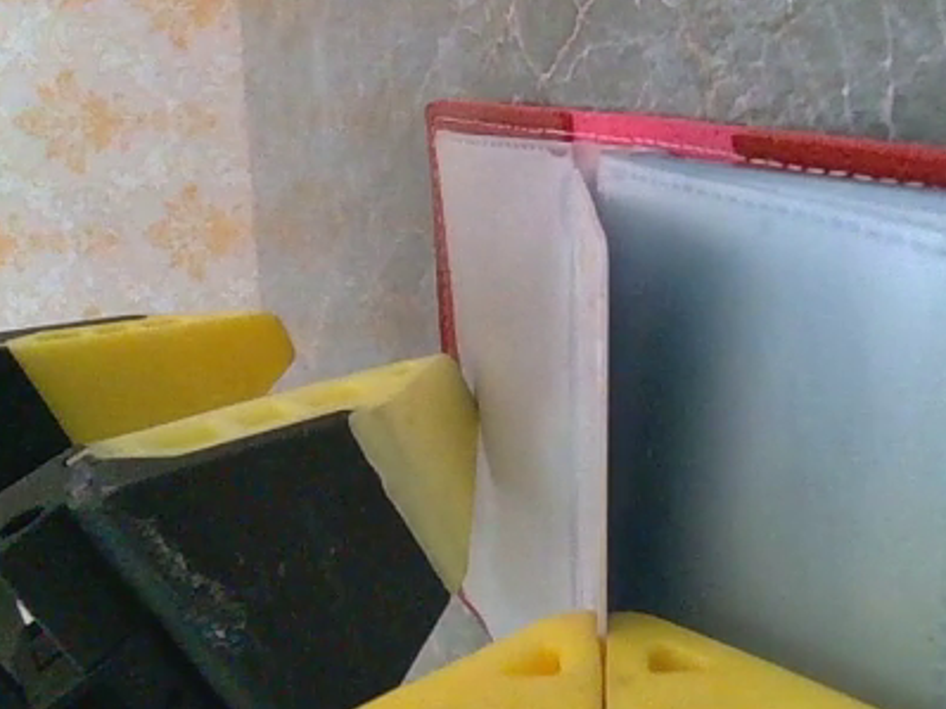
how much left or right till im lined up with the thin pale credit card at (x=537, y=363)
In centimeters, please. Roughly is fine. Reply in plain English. The left/right displacement of the thin pale credit card at (x=537, y=363) relative to the tool tip is 1 cm to the left.
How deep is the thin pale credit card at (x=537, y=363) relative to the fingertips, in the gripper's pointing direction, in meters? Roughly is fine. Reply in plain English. The forward distance from the fingertips along the tool axis to the thin pale credit card at (x=537, y=363) is 0.06 m.
